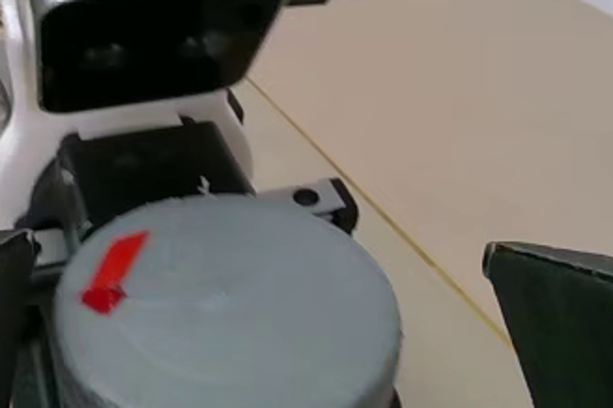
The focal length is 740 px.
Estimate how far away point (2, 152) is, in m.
0.164
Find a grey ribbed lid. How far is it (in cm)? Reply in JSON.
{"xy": [240, 367], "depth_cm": 9.2}
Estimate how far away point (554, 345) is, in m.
0.086
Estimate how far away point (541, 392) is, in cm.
8.9
